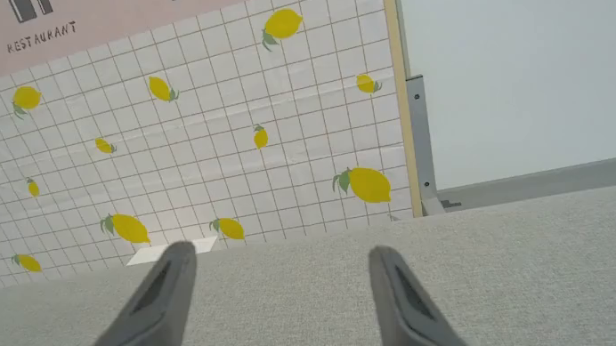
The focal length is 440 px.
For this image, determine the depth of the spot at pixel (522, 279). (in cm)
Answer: 31.9 cm.
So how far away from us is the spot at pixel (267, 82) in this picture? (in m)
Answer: 0.881 m.
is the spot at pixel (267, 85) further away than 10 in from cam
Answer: Yep.
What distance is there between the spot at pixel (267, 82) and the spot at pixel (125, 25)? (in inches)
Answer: 11.9 in.
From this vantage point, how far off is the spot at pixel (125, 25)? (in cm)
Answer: 86.0 cm.
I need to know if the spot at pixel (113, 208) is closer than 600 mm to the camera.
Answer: Nope.
